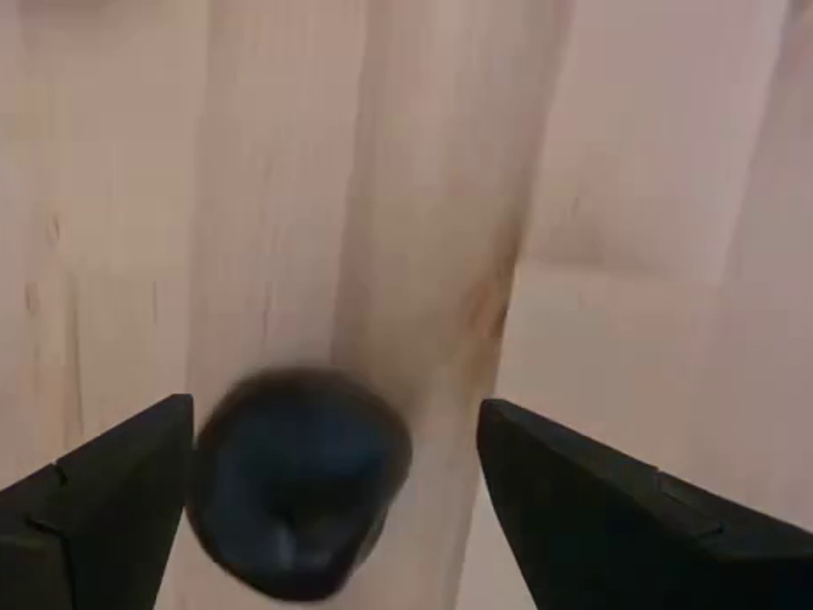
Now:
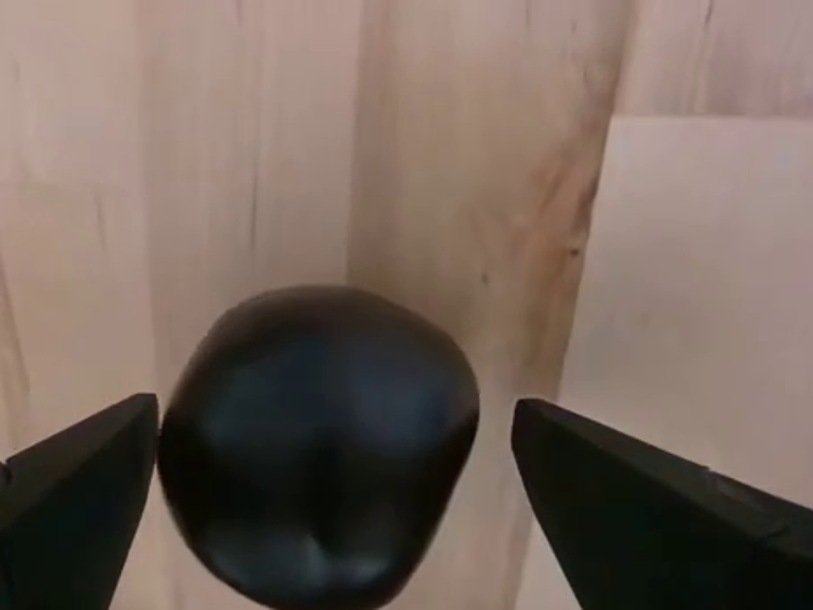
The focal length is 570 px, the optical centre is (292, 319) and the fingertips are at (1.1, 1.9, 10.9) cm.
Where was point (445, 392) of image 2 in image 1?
[388, 449]
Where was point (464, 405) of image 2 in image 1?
[400, 458]
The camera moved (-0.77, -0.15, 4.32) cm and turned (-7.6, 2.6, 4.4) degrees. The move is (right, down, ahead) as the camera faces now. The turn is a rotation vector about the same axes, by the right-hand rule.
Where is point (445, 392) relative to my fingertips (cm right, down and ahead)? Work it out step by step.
Same point in image 1: (388, 449)
Lens distortion: small
Without the rotation = (388, 449) rotated by (7.6, -2.6, -4.4) degrees = (366, 364)
Parallax in x = 366 - 445 = -79 px
Pixels from centre = 366 - 292 = 74 px
Depth = (focal length × move right - pixels from centre × move ahead) / parallax = (570 × (-0.77) - 74 × 4.32) / (-79) = (-438.9 - 319.68) / (-79) = -758.58 / (-79) = 9.6 cm
Right of the camera = (x - centre x) × depth / focal length = (445 - 292) × 9.6 / 570 = 2.6 cm
Down from the camera = (y - centre y) × depth / focal length = (392 - 319) × 9.6 / 570 = 1.2 cm
From the fingertips = (right, down, depth) - fingertips = (2.6, 1.2, 9.6) - (1.1, 1.9, 10.9) = (1.5, -0.7, -1.3) cm
Is that point where the fingertips would close? maybe
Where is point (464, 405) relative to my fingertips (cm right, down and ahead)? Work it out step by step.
Same point in image 1: (400, 458)
Lens distortion: small
Without the rotation = (400, 458) rotated by (7.6, -2.6, -4.4) degrees = (378, 372)
Parallax in x = 378 - 464 = -86 px
Pixels from centre = 378 - 292 = 86 px
Depth = (focal length × move right - pixels from centre × move ahead) / parallax = (570 × (-0.77) - 86 × 4.32) / (-86) = (-438.9 - 371.52) / (-86) = -810.42 / (-86) = 9.4 cm
Right of the camera = (x - centre x) × depth / focal length = (464 - 292) × 9.4 / 570 = 2.8 cm
Down from the camera = (y - centre y) × depth / focal length = (405 - 319) × 9.4 / 570 = 1.4 cm
From the fingertips = (right, down, depth) - fingertips = (2.8, 1.4, 9.4) - (1.1, 1.9, 10.9) = (1.7, -0.5, -1.5) cm
Is that point where the fingertips would close? yes
